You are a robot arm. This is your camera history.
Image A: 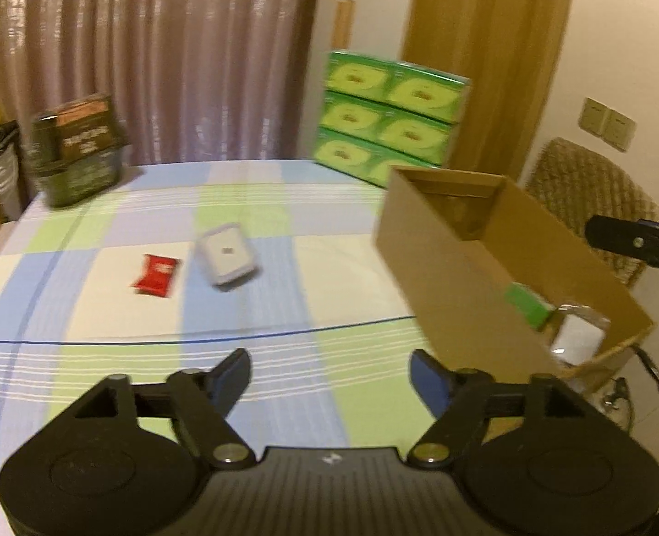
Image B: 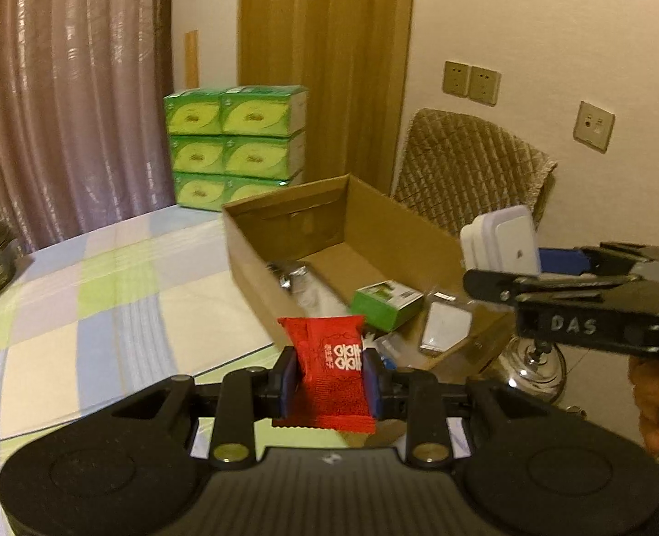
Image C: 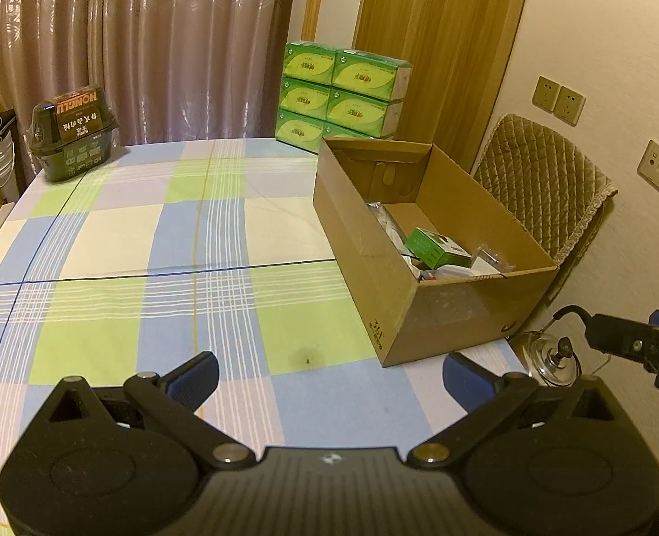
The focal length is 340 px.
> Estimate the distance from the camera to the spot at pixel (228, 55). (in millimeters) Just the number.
1284
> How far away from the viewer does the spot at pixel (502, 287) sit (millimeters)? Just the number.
326
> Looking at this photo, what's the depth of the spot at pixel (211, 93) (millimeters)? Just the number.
1391
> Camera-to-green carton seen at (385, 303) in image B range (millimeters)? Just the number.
373
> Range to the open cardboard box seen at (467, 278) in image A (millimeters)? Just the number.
297
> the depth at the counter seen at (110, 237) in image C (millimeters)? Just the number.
460
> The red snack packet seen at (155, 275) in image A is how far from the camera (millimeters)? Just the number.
376
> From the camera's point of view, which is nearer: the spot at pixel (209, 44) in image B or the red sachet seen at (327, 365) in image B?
red sachet seen at (327, 365) in image B
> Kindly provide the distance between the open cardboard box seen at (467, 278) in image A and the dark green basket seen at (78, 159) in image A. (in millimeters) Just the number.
599
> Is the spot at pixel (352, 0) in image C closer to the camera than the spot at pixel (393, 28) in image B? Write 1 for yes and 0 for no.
1
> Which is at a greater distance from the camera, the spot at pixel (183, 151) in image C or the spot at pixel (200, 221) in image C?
spot at pixel (183, 151) in image C
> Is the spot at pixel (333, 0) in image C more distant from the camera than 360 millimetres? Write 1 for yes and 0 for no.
1
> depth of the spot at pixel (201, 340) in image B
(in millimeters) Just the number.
420
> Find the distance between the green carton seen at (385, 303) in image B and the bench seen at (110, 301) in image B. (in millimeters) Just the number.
416
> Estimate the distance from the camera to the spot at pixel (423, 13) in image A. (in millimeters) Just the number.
562
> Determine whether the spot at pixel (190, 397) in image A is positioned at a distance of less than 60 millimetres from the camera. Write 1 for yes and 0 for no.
0
